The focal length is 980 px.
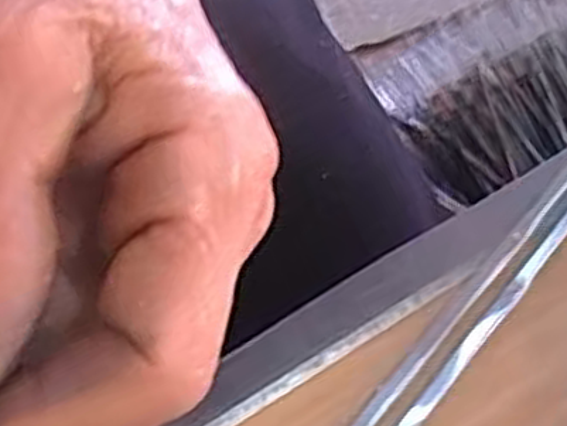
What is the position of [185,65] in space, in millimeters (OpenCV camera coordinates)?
(-18, -27, 177)

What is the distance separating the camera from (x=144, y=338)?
0.538 feet

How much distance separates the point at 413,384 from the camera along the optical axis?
0.805ft

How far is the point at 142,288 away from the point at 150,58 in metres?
0.041

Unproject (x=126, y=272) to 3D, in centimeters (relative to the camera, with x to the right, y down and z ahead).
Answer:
(-2.7, 1.0, 17.0)

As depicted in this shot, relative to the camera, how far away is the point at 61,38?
172mm

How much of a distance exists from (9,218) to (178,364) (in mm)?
38

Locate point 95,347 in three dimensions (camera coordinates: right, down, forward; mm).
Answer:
(-32, 23, 167)

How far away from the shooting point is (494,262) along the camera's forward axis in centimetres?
26.6

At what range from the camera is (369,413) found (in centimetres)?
24.4

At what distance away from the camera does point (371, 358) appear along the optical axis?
25.4cm

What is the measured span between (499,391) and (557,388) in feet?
0.050

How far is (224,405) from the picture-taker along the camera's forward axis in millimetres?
249

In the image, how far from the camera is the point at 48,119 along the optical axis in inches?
6.70

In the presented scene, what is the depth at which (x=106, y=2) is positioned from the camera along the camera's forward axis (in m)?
0.179

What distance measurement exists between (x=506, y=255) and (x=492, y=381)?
0.116 ft
